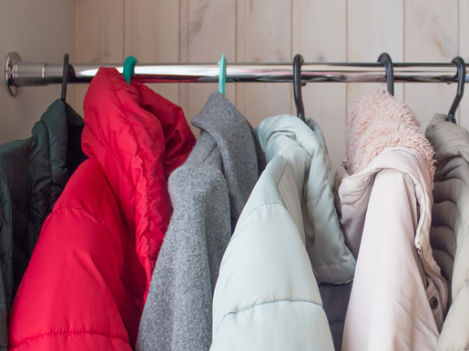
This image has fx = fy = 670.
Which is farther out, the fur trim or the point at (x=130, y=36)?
the point at (x=130, y=36)
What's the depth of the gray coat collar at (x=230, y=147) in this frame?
743 mm
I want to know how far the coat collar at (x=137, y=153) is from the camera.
721 mm
